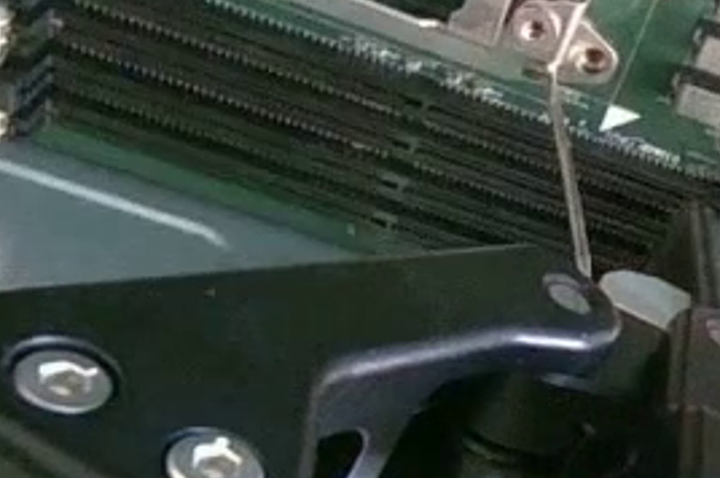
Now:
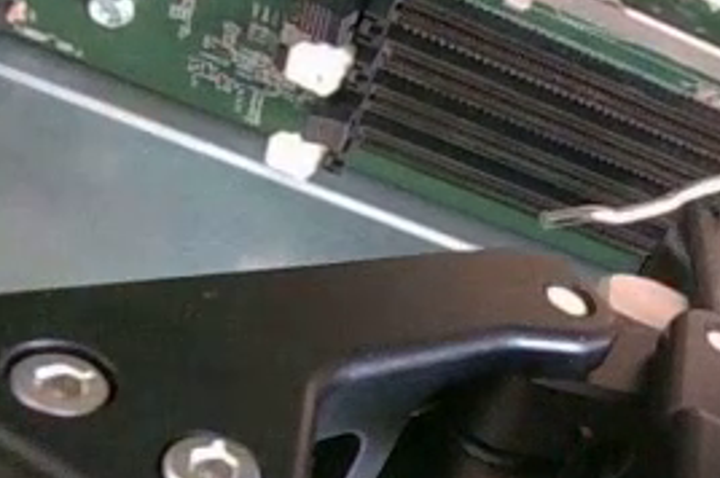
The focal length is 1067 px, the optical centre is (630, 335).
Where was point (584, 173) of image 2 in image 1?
[261, 132]
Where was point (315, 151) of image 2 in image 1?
out of view
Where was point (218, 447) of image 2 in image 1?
on the gripper
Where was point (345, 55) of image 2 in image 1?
out of view
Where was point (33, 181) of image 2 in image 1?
out of view
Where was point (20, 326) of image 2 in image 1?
on the gripper
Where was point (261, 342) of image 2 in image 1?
on the gripper
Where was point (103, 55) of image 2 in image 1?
out of view
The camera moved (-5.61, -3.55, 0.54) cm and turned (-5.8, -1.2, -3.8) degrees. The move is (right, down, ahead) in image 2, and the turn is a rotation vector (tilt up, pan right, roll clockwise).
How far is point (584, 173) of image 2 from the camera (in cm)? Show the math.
Match in image 1: (261, 132)
Lens distortion: small
Without the rotation = (261, 132) rotated by (5.8, 1.2, 3.8) degrees = (295, -5)
Shift in x = 295 - 584 = -289 px
Pixels from centre = 295 - 630 = -335 px
Depth = (focal length * move right - pixels from centre * move ahead) / shift = (1067 * (-5.61) - (-335) * 0.54) / (-289) = (-5985.87 - (-180.9)) / (-289) = -5804.97 / (-289) = 20.1 cm
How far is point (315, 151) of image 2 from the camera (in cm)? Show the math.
Match in image 1: out of view, so can't triangulate
Depth by eye ≈ 19.1 cm
